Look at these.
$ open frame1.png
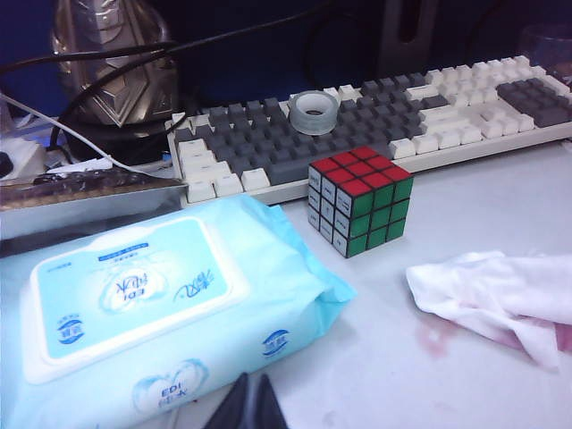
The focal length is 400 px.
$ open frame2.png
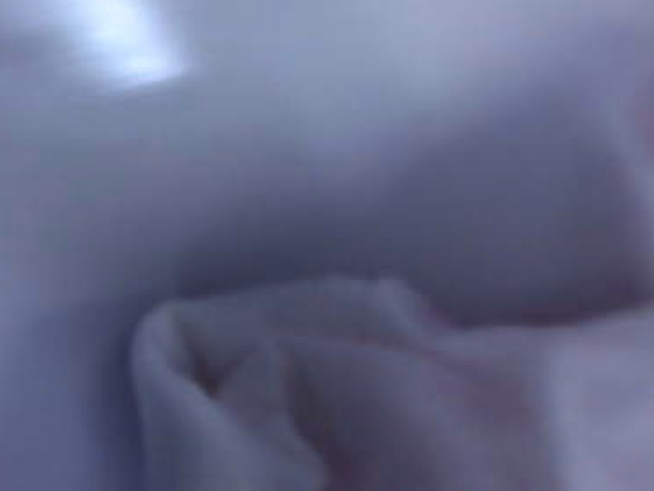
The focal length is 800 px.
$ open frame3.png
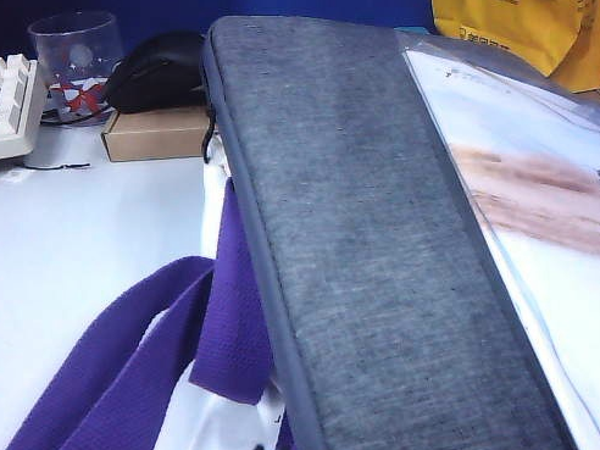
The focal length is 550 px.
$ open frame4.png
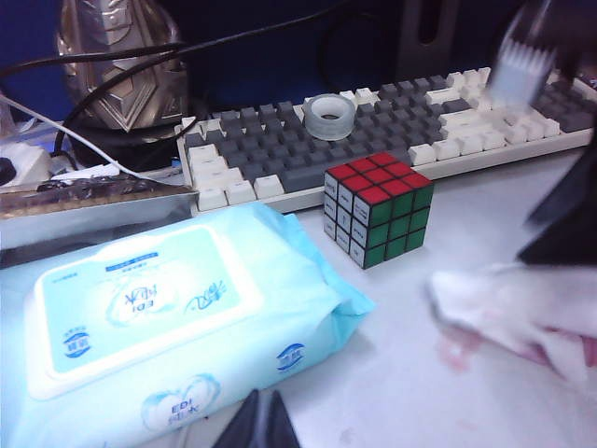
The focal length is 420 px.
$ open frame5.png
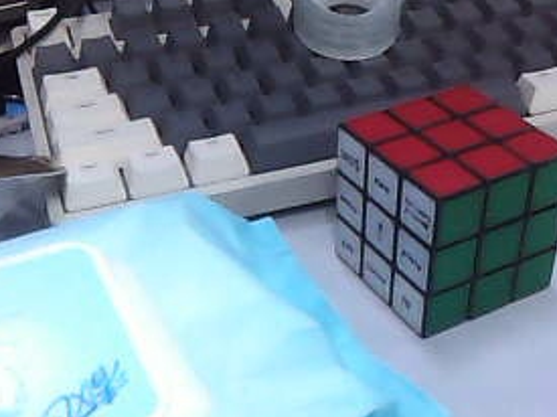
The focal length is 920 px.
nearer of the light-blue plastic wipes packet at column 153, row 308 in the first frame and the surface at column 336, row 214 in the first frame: light-blue plastic wipes packet at column 153, row 308 in the first frame
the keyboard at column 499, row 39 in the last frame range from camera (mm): 400
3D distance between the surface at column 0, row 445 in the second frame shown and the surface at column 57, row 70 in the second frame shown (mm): 51
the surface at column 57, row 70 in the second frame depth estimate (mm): 100
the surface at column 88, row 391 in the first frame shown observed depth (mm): 177
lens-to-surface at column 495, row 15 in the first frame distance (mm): 536
